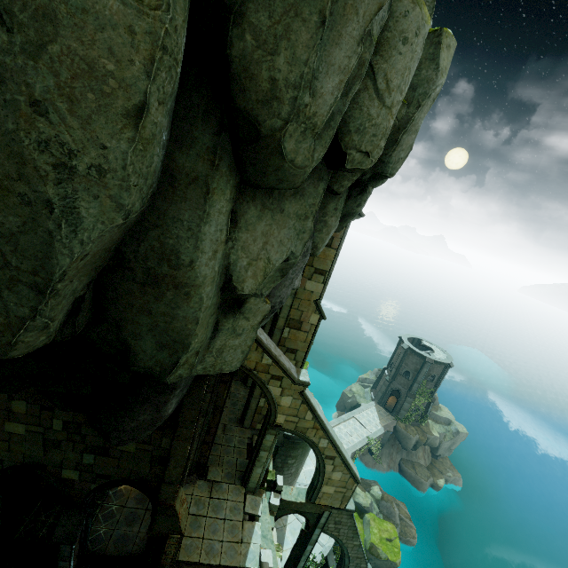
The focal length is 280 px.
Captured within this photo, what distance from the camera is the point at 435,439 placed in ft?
125

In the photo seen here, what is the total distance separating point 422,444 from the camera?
36688 mm

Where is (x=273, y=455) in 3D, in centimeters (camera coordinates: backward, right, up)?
(-2042, -73, -1235)

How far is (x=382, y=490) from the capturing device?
3158cm

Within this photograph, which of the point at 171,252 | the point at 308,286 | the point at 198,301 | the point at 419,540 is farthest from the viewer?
the point at 419,540

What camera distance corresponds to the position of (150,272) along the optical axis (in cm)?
450

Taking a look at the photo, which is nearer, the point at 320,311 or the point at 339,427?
the point at 320,311

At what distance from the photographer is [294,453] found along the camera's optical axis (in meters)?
21.0

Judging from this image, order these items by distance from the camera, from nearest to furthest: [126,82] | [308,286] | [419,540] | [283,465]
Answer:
1. [126,82]
2. [308,286]
3. [283,465]
4. [419,540]

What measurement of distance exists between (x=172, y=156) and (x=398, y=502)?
4111 centimetres

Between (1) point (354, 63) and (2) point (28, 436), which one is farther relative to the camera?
(2) point (28, 436)

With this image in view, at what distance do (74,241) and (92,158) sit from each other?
882 millimetres

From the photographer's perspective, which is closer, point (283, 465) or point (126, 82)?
point (126, 82)

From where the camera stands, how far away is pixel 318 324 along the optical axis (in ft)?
56.5

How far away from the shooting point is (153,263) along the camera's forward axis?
4418 mm

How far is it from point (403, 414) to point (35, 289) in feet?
142

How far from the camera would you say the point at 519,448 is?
202 feet

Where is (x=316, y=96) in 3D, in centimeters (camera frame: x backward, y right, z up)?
(-365, 42, 242)

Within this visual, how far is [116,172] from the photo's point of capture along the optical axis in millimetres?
2951

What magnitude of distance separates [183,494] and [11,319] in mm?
10404

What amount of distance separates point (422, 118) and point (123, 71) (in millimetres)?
7276

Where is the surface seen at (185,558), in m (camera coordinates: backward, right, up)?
(-11.98, -4.14, -11.59)

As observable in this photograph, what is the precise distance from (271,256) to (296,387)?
376 inches
